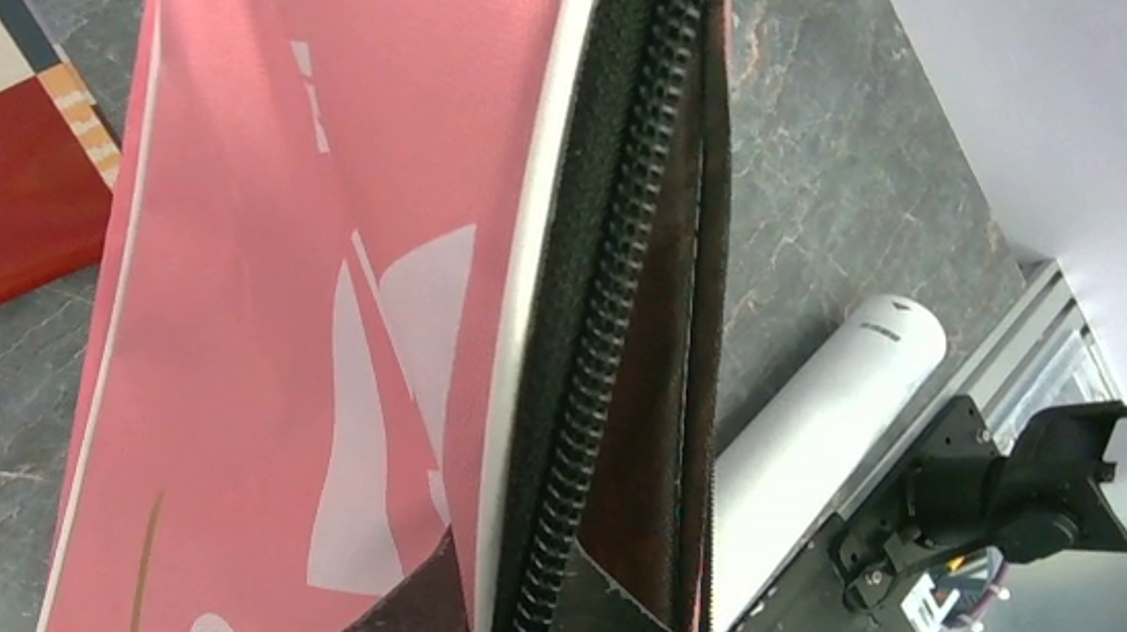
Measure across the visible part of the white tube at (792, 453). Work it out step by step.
Actual span ≈ 6.3 cm
Opposite edges: (752, 422), (838, 489)
Span in the image = √((838 - 752)² + (489 - 422)²) = 109 px
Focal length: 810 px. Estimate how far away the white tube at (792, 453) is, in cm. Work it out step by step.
Depth = focal length · actual span / span in the image = 810 · 6.3 / 109 = 46.8 cm
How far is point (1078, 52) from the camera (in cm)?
62.8
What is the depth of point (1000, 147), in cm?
70.2
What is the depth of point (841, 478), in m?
0.48
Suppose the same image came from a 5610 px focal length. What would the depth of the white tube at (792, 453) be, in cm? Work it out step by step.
Depth = focal length · actual span / span in the image = 5610 · 6.3 / 109 = 324.2 cm
